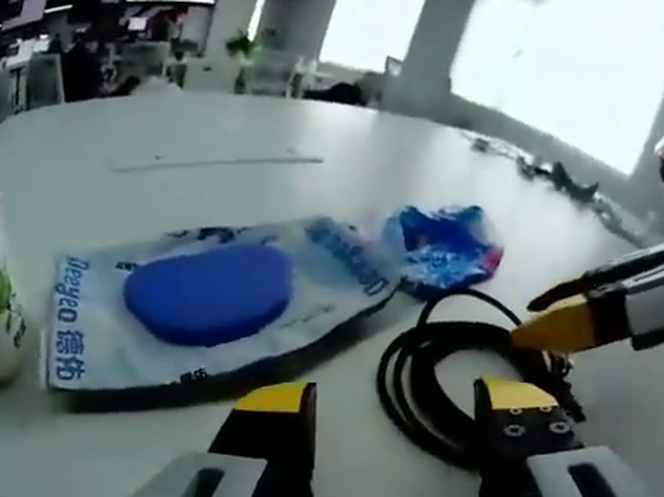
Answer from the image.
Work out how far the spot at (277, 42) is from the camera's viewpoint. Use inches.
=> Roughly 186.6 inches.
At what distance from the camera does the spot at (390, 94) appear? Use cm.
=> About 127.4 centimeters from the camera.
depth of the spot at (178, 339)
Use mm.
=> That's 143 millimeters.
